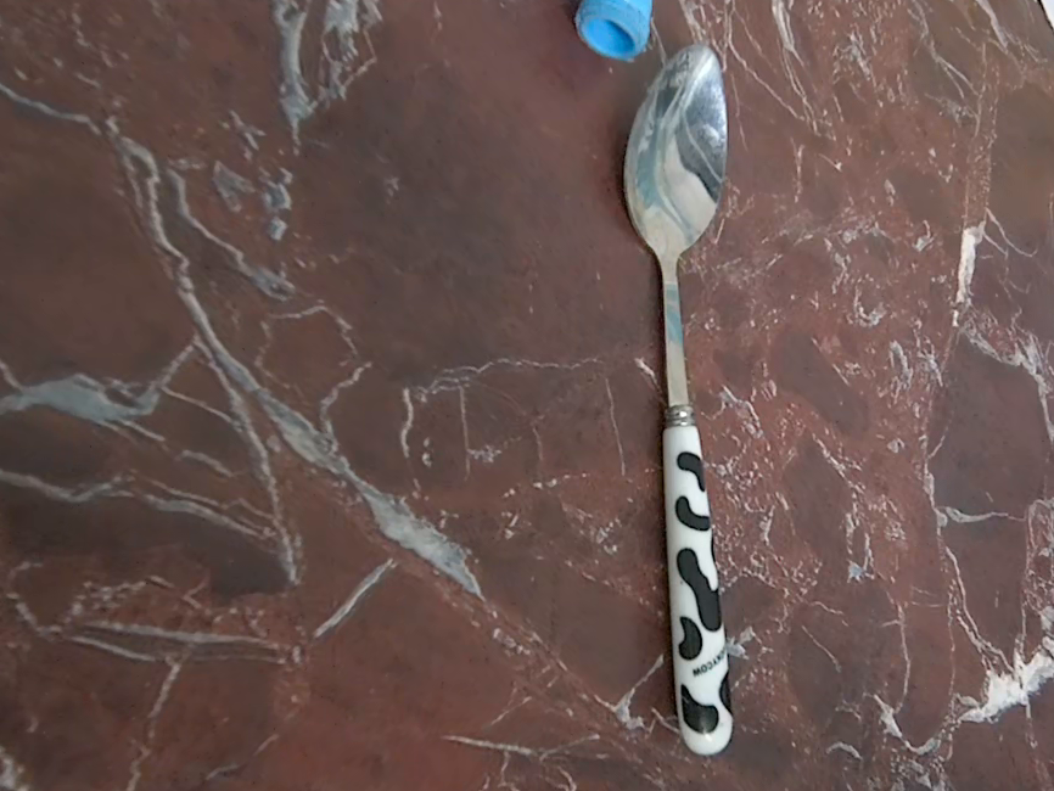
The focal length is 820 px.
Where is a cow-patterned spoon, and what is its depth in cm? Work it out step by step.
Position in the image: (676, 160)
Opposite edges: (675, 54), (680, 729)
Size in pixels = sqrt((680 - 675)**2 + (729 - 54)**2) = 675 px
Real size ~ 17.1 cm
Depth = focal length * real size / size in pixels = 820 * 17.1 / 675 = 20.8 cm
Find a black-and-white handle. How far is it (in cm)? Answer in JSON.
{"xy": [691, 581], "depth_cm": 22.0}
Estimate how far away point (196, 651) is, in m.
0.16
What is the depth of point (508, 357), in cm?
20.6
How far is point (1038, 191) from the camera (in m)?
0.39
